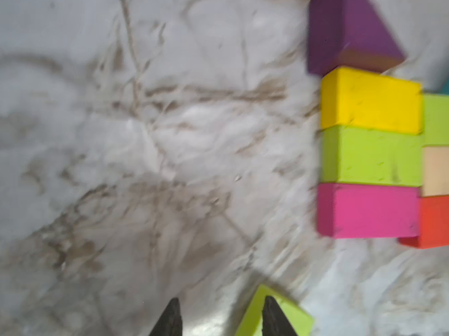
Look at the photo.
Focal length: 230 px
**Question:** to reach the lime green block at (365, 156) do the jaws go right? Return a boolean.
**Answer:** true

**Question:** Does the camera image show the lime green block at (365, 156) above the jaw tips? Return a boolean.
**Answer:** true

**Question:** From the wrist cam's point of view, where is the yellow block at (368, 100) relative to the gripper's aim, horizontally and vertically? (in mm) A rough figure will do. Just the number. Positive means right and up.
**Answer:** (83, 68)

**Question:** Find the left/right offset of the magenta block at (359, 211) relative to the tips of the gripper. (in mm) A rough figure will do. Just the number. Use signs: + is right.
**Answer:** 76

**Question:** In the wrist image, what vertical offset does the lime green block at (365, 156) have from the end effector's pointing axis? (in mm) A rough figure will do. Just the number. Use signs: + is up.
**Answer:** 42

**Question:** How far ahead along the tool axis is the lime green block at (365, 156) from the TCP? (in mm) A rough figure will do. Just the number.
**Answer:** 57

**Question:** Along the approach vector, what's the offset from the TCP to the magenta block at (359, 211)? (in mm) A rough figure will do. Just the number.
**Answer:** 43

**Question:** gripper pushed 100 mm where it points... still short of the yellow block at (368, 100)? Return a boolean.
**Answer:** false

